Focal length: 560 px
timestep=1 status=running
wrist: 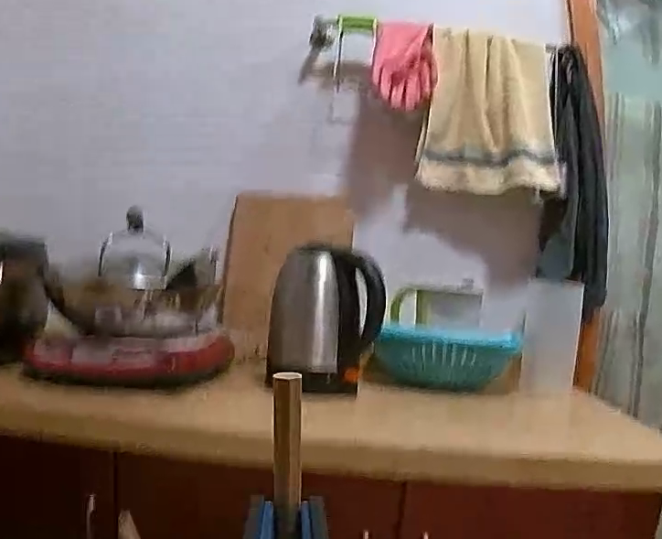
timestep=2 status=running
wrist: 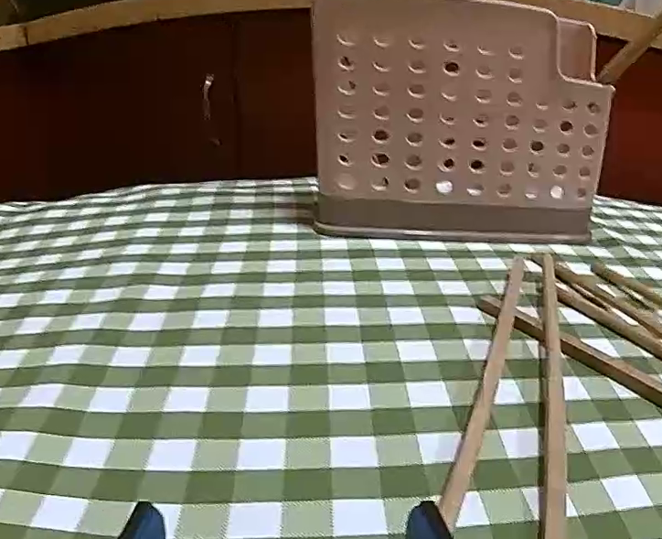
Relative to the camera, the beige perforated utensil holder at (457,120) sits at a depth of 31 cm.
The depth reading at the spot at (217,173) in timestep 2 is 79 cm.
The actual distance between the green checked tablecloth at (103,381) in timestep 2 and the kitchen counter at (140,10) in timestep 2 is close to 66 cm.
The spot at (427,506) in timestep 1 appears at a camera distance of 62 cm.
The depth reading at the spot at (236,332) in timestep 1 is 115 cm.
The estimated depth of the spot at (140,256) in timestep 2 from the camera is 31 cm.
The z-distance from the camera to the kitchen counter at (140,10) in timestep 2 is 70 cm.
